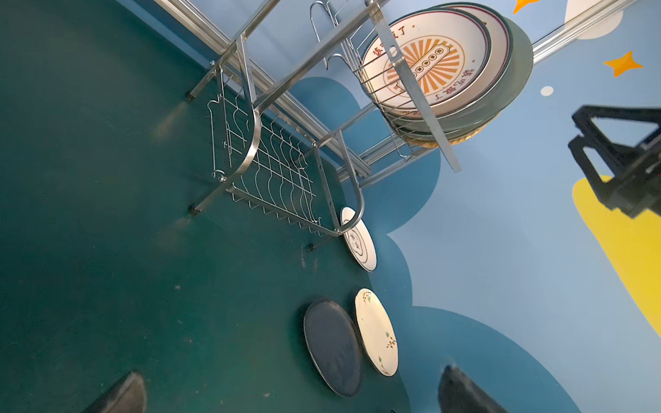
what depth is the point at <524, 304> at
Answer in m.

0.746 metres

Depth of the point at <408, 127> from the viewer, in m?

0.473 metres

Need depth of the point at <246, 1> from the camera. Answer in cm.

52.7 centimetres

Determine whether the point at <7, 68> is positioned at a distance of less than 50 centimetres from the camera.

Yes

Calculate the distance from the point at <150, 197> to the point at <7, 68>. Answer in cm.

18.0 centimetres

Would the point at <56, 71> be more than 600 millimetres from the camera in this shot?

No

